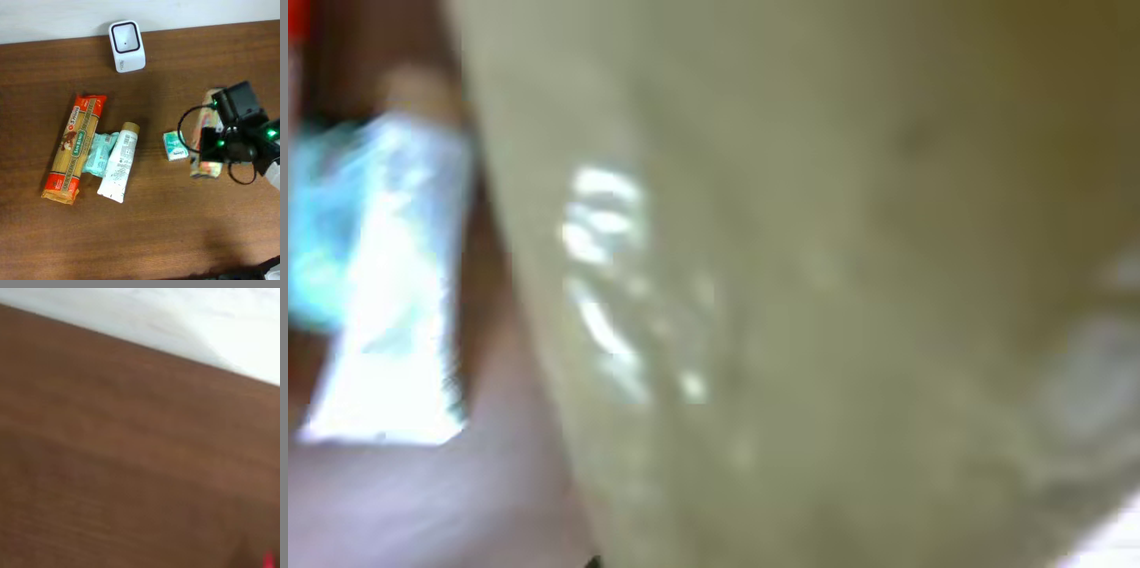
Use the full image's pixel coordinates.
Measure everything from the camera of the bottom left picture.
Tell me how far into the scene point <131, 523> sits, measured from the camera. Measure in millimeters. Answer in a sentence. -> The z-distance from the camera to point <131, 523> is 461 millimeters.
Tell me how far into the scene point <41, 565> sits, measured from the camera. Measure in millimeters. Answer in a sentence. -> The z-distance from the camera to point <41, 565> is 421 millimeters.
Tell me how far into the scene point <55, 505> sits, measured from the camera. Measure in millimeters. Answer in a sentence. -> The z-distance from the camera to point <55, 505> is 453 millimeters.
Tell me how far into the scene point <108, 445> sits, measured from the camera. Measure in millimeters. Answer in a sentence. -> The z-distance from the camera to point <108, 445> is 498 millimeters.
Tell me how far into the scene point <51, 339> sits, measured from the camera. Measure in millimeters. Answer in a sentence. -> The z-distance from the camera to point <51, 339> is 551 millimeters.
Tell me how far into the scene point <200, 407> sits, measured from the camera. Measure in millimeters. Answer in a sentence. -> The z-distance from the camera to point <200, 407> is 548 millimeters.
